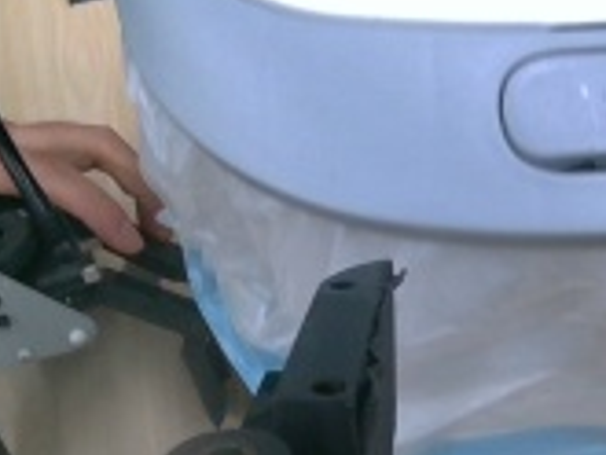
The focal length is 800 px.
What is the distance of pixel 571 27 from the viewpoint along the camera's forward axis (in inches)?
5.20

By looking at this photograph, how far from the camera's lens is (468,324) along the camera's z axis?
5.81 inches

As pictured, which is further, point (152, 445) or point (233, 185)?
point (152, 445)

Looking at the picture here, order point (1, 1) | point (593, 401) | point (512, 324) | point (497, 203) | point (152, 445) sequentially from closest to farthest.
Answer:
point (497, 203)
point (512, 324)
point (593, 401)
point (152, 445)
point (1, 1)

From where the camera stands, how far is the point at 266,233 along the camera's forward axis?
0.163 m

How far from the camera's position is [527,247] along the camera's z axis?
0.129 metres

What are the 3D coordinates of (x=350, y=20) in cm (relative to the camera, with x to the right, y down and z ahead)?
(0.9, -3.6, 14.1)

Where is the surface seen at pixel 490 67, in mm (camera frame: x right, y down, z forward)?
(31, -27, 132)

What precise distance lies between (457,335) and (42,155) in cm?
22.0

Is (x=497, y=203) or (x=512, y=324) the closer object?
(x=497, y=203)

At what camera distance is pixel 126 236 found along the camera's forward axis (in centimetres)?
32.5

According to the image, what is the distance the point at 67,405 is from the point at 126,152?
12.8 centimetres

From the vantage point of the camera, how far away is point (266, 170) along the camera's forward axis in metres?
0.138

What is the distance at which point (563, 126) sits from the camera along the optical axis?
12.7cm

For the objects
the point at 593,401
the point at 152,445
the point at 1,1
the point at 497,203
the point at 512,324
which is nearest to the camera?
the point at 497,203

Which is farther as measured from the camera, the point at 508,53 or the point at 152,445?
the point at 152,445

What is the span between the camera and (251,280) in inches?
8.80

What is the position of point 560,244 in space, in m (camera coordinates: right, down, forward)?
(0.042, 0.003, 0.126)

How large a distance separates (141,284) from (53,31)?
0.221 meters

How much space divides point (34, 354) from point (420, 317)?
177mm

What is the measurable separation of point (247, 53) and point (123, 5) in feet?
0.114

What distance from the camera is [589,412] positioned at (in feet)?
0.582

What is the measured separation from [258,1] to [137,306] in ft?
0.702
